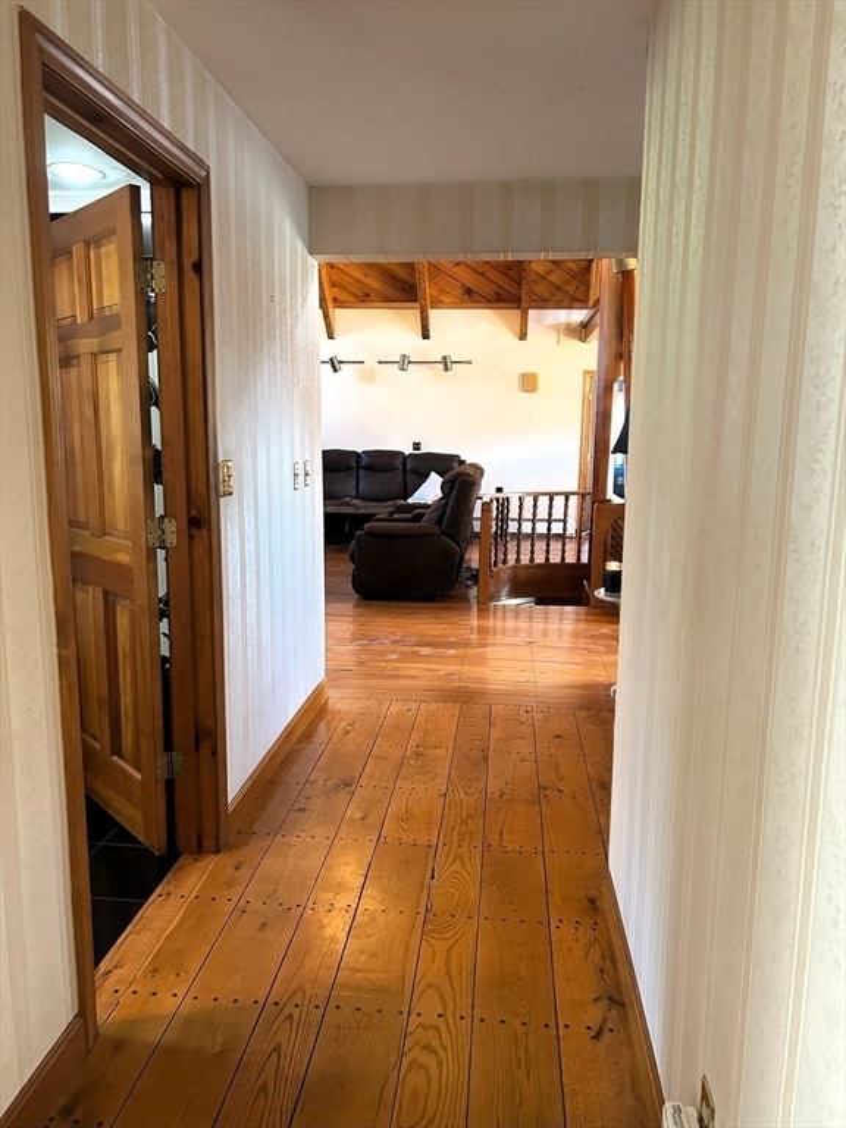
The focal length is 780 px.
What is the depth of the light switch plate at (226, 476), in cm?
245.5
